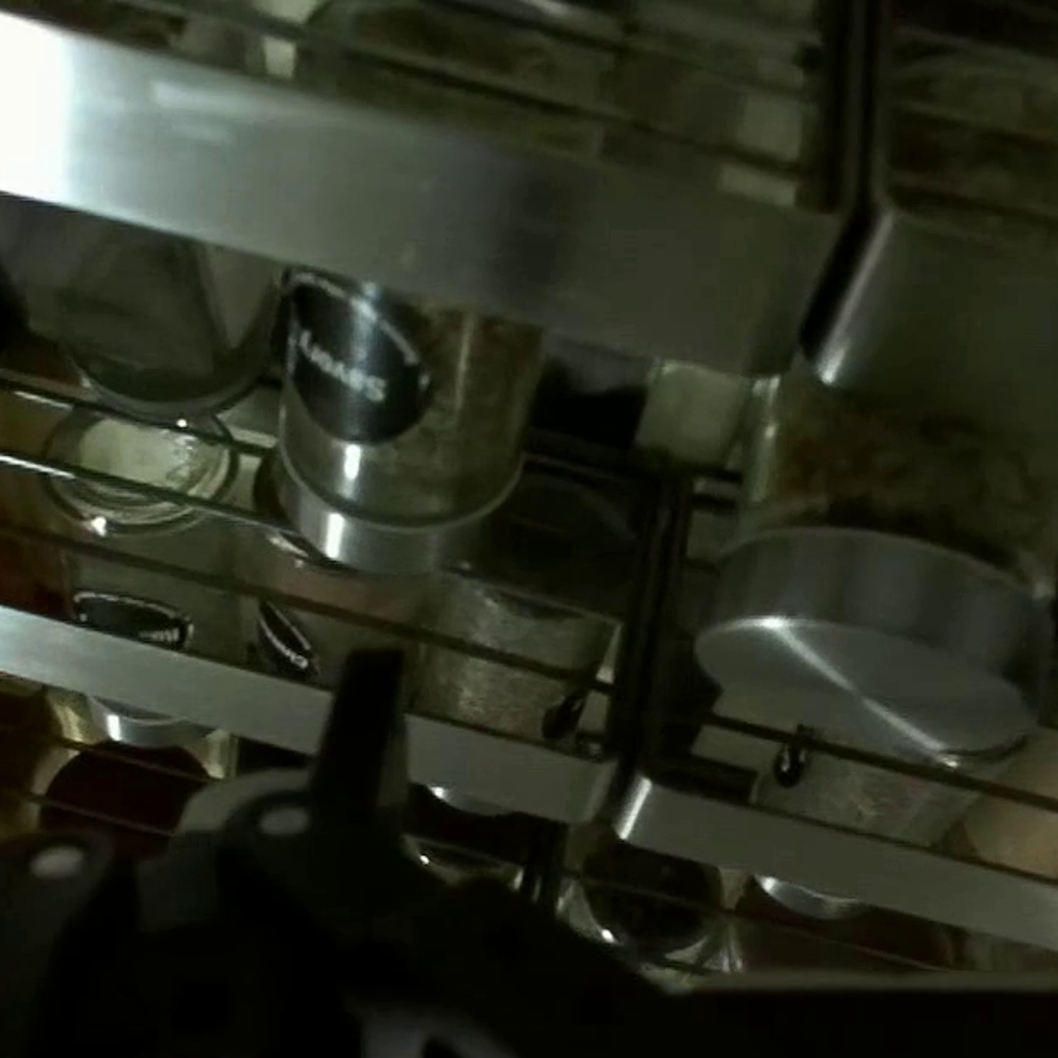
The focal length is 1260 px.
To drag the broad silver lid away from the centre of the photo, which way should it be pulled, right or left?
A: left
B: right
B

Suppose the picture is rotated 270 degrees counterclockwise. Is the broad silver lid then in the bottom or top half?
A: bottom
B: top
A

